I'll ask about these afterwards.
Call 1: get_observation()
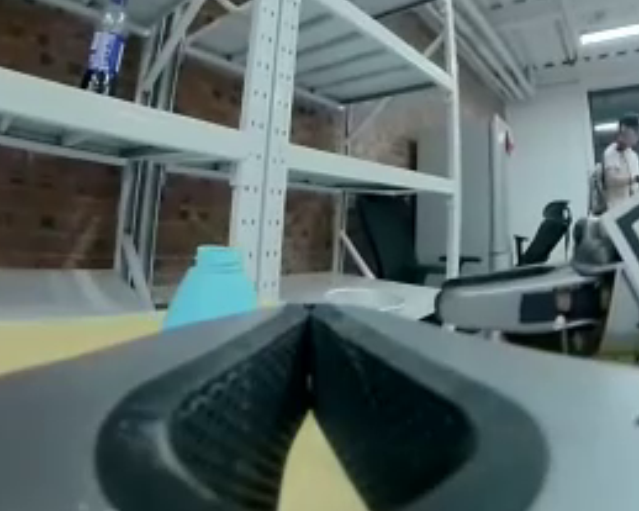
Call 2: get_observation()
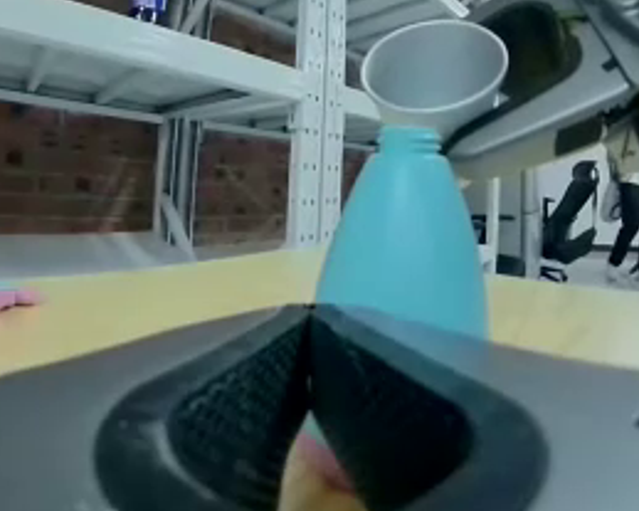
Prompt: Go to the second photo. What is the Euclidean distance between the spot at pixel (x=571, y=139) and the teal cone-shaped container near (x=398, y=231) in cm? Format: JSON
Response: {"answer_cm": 9.7}

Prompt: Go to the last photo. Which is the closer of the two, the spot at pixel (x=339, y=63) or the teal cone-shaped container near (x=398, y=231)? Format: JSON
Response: {"answer": "teal cone-shaped container near (x=398, y=231)"}

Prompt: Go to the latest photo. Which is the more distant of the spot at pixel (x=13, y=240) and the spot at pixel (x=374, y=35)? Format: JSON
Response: {"answer": "spot at pixel (x=374, y=35)"}

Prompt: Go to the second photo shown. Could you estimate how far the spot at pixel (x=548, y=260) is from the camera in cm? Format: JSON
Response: {"answer_cm": 278.3}

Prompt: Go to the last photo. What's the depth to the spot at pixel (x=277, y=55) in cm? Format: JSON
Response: {"answer_cm": 129.5}

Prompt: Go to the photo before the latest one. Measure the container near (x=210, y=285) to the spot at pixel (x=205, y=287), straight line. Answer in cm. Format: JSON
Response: {"answer_cm": 0.3}

